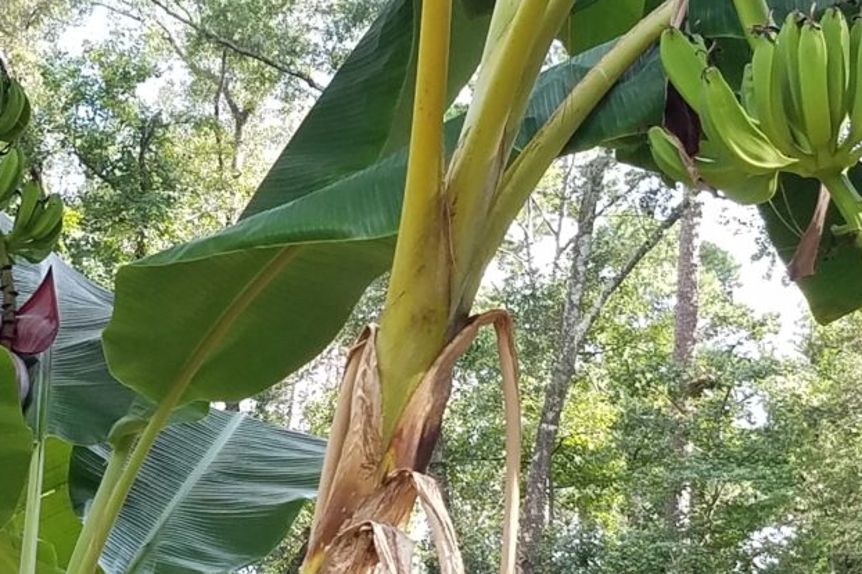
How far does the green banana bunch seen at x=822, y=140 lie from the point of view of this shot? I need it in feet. 6.8ft
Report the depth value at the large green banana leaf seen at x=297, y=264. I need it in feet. 9.1ft
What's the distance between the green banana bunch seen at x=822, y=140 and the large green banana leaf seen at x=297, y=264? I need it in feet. 2.9ft
